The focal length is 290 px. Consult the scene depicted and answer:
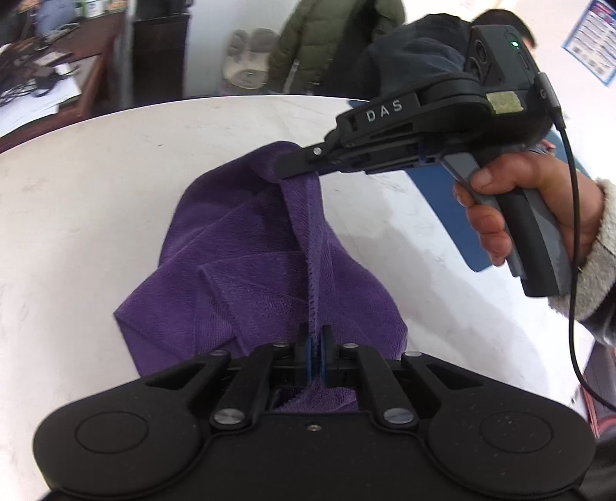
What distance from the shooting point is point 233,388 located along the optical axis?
0.236 ft

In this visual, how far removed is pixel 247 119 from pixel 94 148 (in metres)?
0.194

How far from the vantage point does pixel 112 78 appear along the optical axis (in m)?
0.956

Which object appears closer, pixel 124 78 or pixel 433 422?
pixel 433 422

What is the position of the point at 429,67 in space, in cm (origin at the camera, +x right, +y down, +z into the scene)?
(25.9, -44.2, 49.8)

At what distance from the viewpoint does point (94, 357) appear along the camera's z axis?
150 mm

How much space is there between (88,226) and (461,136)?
0.965 ft

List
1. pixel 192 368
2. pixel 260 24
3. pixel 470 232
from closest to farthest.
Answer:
pixel 192 368, pixel 470 232, pixel 260 24

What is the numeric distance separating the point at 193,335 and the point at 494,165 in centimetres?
21.9

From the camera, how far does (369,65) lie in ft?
2.276

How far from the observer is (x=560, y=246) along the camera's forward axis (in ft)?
0.459

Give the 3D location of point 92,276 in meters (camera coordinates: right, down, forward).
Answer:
(-0.173, 0.009, 0.176)

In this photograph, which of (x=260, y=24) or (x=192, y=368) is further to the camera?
(x=260, y=24)

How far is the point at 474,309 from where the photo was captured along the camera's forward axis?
276 mm

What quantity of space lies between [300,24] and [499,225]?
1.056 metres

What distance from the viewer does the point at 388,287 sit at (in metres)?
0.253

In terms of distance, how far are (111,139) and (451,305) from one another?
0.416 meters

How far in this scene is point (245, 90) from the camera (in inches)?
58.38

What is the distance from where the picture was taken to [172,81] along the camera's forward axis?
3.859ft

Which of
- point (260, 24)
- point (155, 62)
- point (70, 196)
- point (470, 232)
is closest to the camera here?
point (70, 196)

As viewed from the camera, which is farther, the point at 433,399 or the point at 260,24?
the point at 260,24

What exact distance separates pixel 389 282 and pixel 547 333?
290mm

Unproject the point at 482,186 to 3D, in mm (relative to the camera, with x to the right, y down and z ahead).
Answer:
(105, -49, 153)
